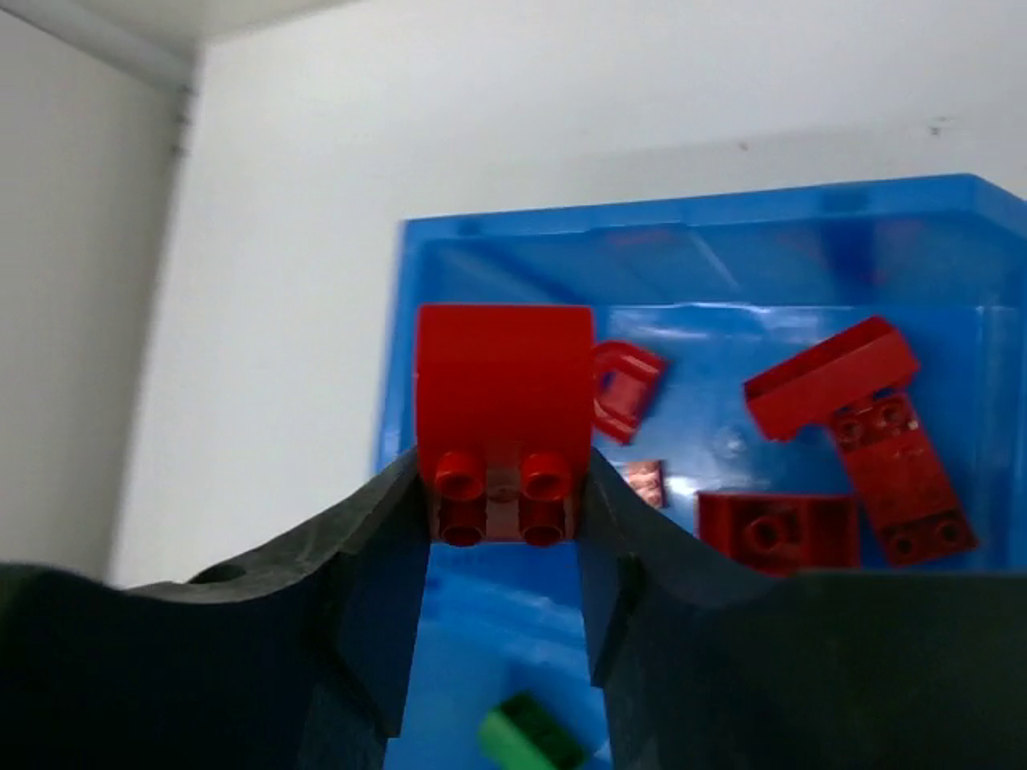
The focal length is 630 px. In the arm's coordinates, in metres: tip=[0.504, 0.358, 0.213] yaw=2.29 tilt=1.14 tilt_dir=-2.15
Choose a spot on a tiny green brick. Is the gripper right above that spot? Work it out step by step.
Tiny green brick: pixel (519, 733)
Spot straight below the gripper: (710, 484)
Error right in the picture: about -0.090 m
Error up in the picture: about -0.118 m
Picture right, in the arm's axes = (cos(yaw), sin(yaw)) = (cos(2.29), sin(2.29)) = (-0.659, 0.752)
Picture up, in the arm's axes = (-sin(yaw), cos(yaw)) = (-0.752, -0.659)
Move = error right * picture right + error up * picture up = -0.090 * (-0.659, 0.752) + (-0.118) * (-0.752, -0.659) = (0.148, 0.010) m
New position = tip + move = (0.504, 0.358) + (0.148, 0.010) = (0.652, 0.368) m
Length of the move = sqrt(0.148^2 + 0.010^2) = 0.148 m
Lined up (within 0.02 m)? 0.148 >= 0.02, so no
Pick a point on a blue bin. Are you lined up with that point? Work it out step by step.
Blue bin: pixel (726, 284)
Spot straight below the gripper: (710, 484)
Error right in the picture: about 0.022 m
Error up in the picture: about 0.083 m
Picture right, in the arm's axes = (cos(yaw), sin(yaw)) = (cos(2.29), sin(2.29)) = (-0.659, 0.752)
Picture up, in the arm's axes = (-sin(yaw), cos(yaw)) = (-0.752, -0.659)
Move = error right * picture right + error up * picture up = 0.022 * (-0.659, 0.752) + 0.083 * (-0.752, -0.659) = (-0.077, -0.038) m
New position = tip + move = (0.504, 0.358) + (-0.077, -0.038) = (0.427, 0.320) m
Length of the move = sqrt((-0.077)^2 + (-0.038)^2) = 0.086 m
Lined up (within 0.02 m)? 0.086 >= 0.02, so no
